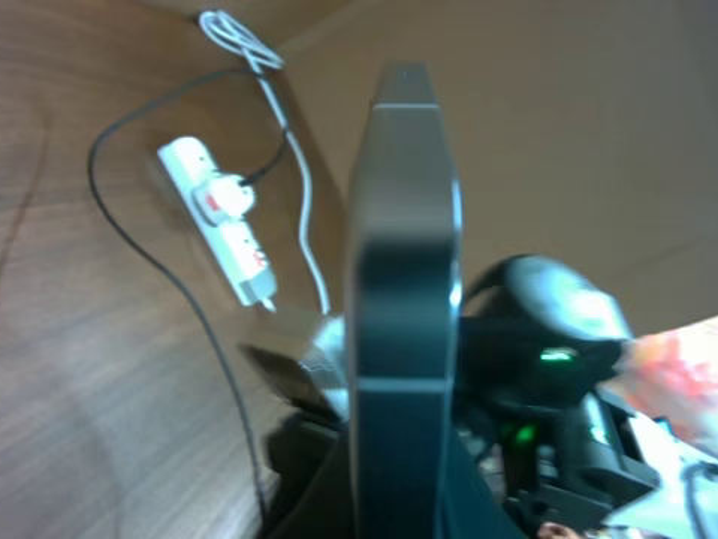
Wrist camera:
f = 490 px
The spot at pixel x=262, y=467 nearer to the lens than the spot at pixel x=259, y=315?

Yes

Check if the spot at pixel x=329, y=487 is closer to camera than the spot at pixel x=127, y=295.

Yes

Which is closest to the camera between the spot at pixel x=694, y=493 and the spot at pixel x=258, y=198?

spot at pixel x=694, y=493

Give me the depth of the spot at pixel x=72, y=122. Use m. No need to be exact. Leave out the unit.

0.46

